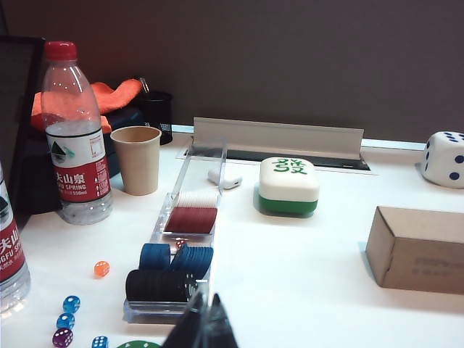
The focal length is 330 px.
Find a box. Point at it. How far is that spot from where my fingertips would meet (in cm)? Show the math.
Where the fingertips would meet: at (205, 306), depth ~ 9.5 cm
Box: at (415, 249), depth ~ 34.0 cm
Forward = object depth - fingertip depth = 34.0 - 9.5 = 24.5 cm
Right of the fingertips ~ 19.1 cm
Down from the fingertips ~ 3.9 cm
Distance = sqrt(forward**2 + right**2 + down**2) = sqrt(24.5**2 + 19.1**2 + 3.9**2) = 31.3 cm
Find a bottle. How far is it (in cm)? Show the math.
Position in the image: (71, 119)
Edge pixels: (58, 41), (89, 223)
Apparent span = sqrt((89 - 58)**2 + (223 - 41)**2) = 185 px
Physical span ~ 22.8 cm
Distance from the camera = focal length * physical span / apparent span = 330 * 22.8 / 185 = 40.7 cm
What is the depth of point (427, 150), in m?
0.62
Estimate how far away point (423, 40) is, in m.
0.64
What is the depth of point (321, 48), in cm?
66.9
